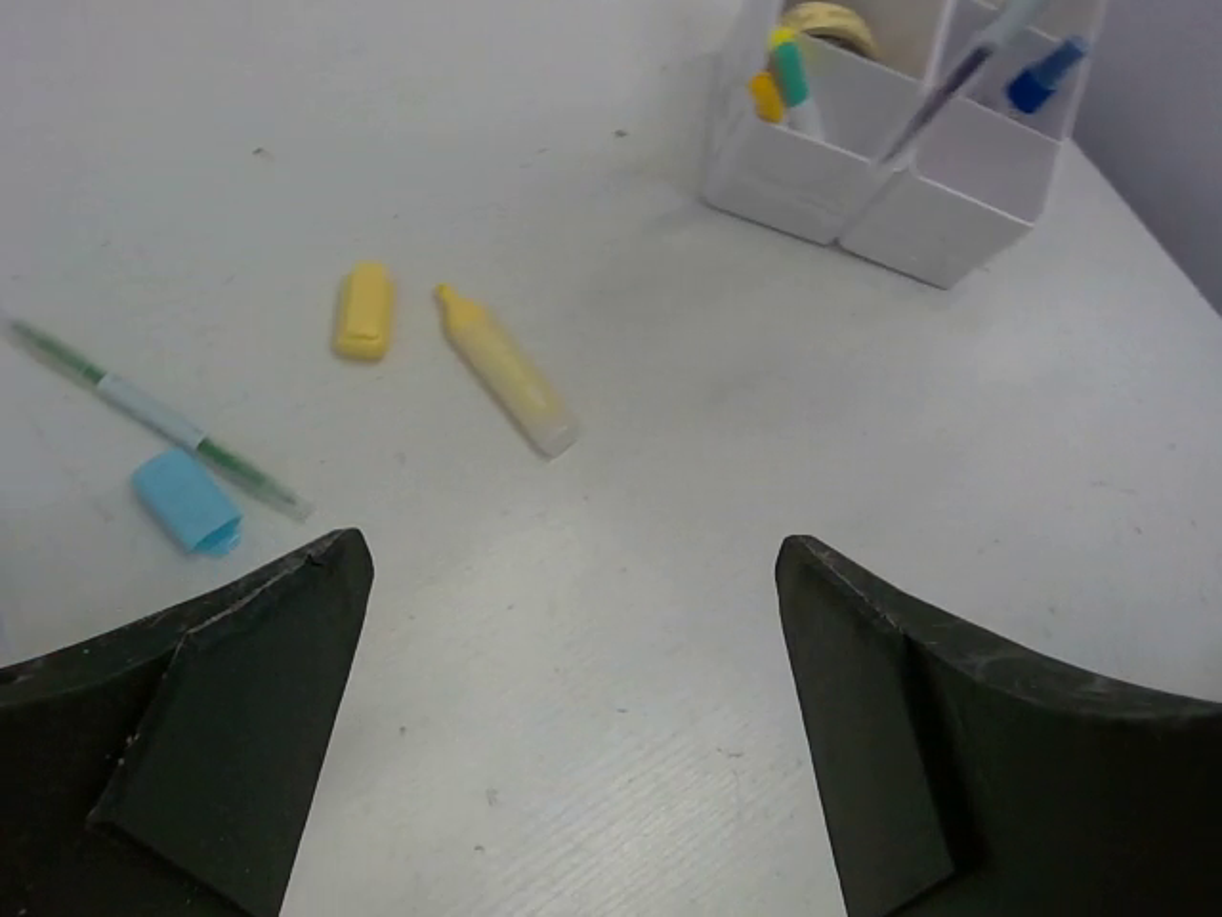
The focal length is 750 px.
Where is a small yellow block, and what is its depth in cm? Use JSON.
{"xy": [367, 300], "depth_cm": 34.8}
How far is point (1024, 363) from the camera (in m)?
0.49
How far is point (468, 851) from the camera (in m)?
0.29
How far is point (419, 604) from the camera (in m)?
0.32
